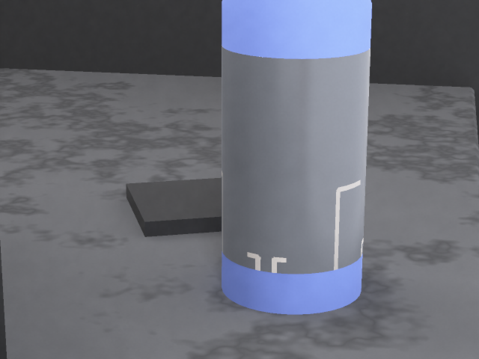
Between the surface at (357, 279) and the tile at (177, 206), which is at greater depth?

The tile at (177, 206).

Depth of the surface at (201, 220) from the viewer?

0.483 m.

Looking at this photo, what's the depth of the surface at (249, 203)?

0.397 m.

